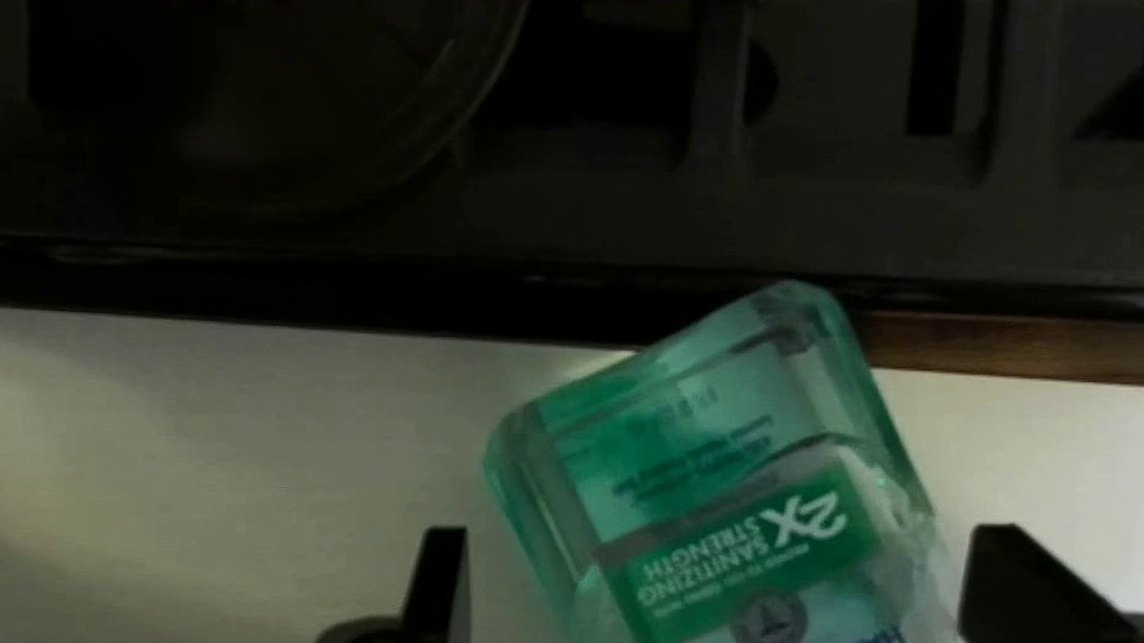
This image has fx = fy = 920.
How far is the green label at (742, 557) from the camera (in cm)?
15.0
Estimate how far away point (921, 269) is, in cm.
15.9
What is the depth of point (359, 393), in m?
0.210
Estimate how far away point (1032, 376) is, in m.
0.188
